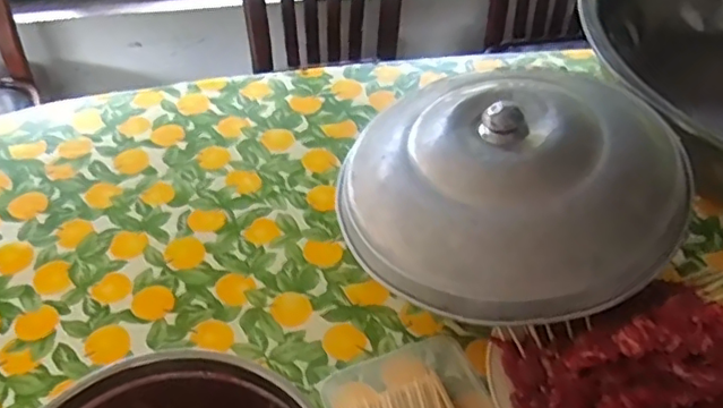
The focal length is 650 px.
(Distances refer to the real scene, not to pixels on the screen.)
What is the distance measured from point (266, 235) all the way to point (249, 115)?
23.9 centimetres

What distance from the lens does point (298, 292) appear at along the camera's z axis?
2.516 feet

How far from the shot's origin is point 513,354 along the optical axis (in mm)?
690

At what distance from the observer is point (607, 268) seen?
0.617 meters

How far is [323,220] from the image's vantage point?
841 millimetres

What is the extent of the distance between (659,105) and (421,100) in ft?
0.907

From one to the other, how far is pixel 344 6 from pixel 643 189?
40.68 inches

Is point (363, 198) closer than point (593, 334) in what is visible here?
No

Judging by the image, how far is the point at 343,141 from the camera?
3.056 feet

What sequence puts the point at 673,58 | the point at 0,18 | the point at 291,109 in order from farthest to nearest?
the point at 0,18
the point at 673,58
the point at 291,109

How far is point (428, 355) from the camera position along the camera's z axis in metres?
0.710

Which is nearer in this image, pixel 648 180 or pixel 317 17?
pixel 648 180

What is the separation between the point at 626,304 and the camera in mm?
676

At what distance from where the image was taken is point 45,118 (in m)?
0.942

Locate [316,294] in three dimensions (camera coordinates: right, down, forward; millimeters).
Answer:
(-54, 106, 770)

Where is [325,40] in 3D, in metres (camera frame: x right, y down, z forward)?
(-0.087, -0.390, 1.556)

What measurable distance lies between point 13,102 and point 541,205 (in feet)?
4.149

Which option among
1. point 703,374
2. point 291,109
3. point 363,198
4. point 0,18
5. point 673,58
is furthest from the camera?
point 0,18

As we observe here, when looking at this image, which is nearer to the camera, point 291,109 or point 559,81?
point 559,81

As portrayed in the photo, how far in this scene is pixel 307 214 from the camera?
33.34 inches

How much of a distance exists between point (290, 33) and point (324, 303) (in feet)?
2.986

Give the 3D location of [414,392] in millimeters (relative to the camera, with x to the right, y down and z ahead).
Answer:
(55, 195, 679)

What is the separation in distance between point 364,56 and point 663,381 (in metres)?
1.139
